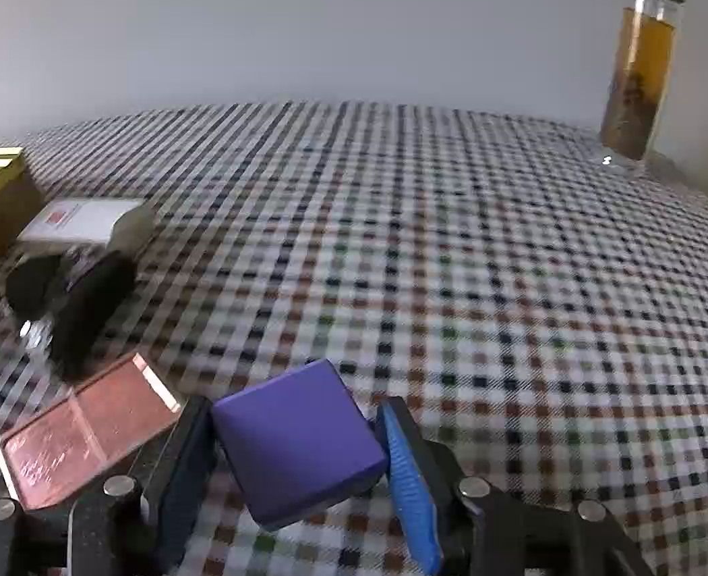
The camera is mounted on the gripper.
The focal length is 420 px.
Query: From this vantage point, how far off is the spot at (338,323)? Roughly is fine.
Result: roughly 18 cm
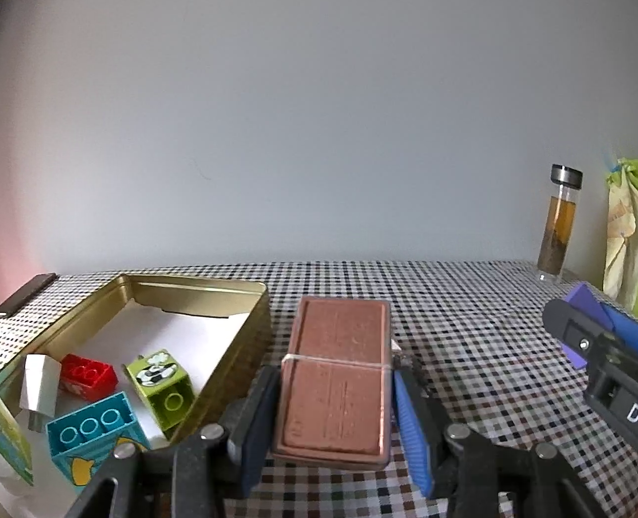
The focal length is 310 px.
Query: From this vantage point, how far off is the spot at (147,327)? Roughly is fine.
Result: roughly 28 cm
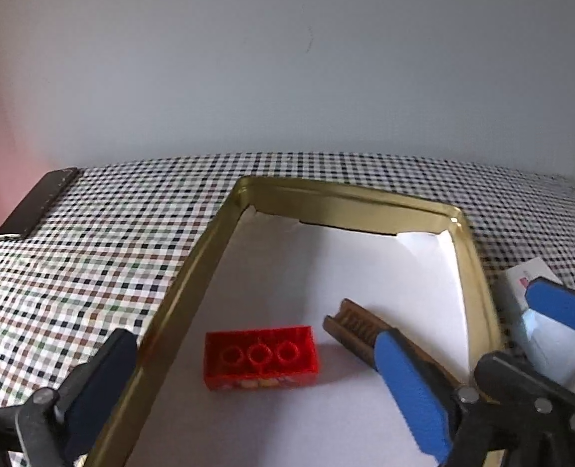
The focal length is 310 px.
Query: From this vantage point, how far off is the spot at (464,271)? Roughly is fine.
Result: roughly 20 cm
